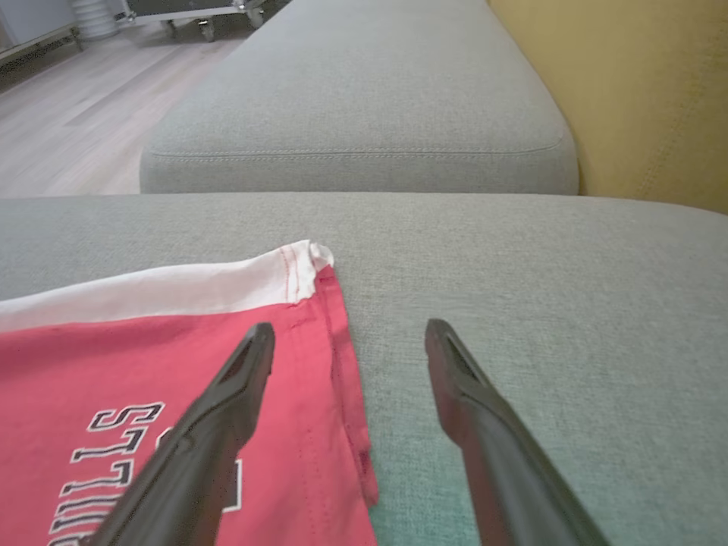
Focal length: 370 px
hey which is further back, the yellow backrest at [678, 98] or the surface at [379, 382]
The yellow backrest at [678, 98], it's more distant.
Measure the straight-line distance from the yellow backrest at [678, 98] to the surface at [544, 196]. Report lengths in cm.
About 17.2 centimeters apart.
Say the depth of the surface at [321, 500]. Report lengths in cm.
Depth: 11.1 centimeters.
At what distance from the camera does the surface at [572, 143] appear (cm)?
Close to 45.7 centimeters.
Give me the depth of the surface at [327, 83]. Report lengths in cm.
It's 51.2 centimeters away.
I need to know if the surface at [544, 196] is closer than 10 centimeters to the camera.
No
